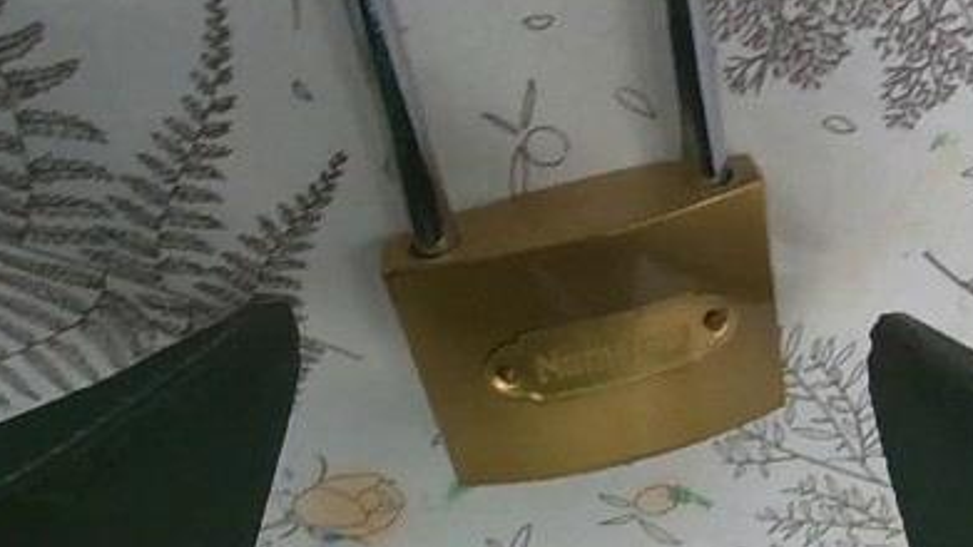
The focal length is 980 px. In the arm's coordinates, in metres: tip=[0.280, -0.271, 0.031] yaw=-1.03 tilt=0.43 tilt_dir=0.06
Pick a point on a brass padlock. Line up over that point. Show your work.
Brass padlock: pixel (588, 319)
Where the gripper would land: (578, 335)
Offset right in the picture ≈ 0.000 m
Offset up in the picture ≈ 0.004 m
Picture right, in the arm's axes = (cos(yaw), sin(yaw)) = (cos(-1.03), sin(-1.03)) = (0.515, -0.857)
Picture up, in the arm's axes = (-sin(yaw), cos(yaw)) = (0.857, 0.515)
Move = offset right · picture right + offset up · picture up = 0.000 · (0.515, -0.857) + 0.004 · (0.857, 0.515) = (0.003, 0.002) m
New position = tip + move = (0.280, -0.271) + (0.003, 0.002) = (0.283, -0.269) m
Length of the move = √(0.003² + 0.002²) = 0.004 m
Lined up before the move (within 0.02 m)? 0.004 < 0.02, so yes
